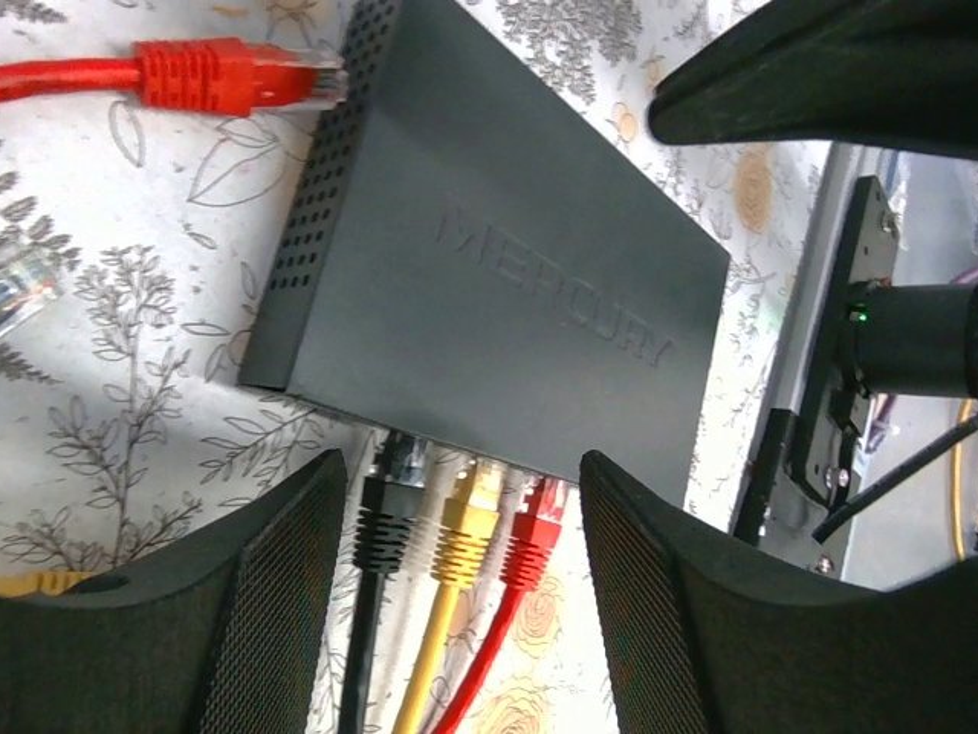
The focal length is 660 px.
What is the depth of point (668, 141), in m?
0.118
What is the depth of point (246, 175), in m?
0.146
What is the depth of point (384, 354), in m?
0.143
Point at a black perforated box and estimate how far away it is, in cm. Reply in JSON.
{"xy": [495, 294], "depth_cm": 16.5}
